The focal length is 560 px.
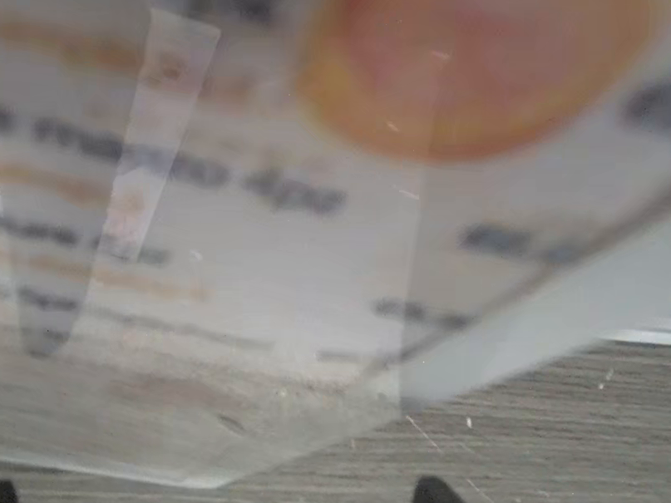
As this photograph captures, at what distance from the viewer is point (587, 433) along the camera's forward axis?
22.7 centimetres

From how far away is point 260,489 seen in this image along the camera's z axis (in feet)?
0.580

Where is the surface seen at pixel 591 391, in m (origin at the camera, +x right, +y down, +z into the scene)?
(0.086, 0.045, 0.231)

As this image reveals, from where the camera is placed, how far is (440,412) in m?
0.205

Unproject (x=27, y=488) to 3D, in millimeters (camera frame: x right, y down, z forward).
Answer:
(-87, 63, 149)

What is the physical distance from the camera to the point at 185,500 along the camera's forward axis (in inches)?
6.57

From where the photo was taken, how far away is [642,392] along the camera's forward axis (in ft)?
0.786

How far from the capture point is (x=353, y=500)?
18.8 cm

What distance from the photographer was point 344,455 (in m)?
0.189

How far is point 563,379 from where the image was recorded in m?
0.227

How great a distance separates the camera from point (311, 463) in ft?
0.604
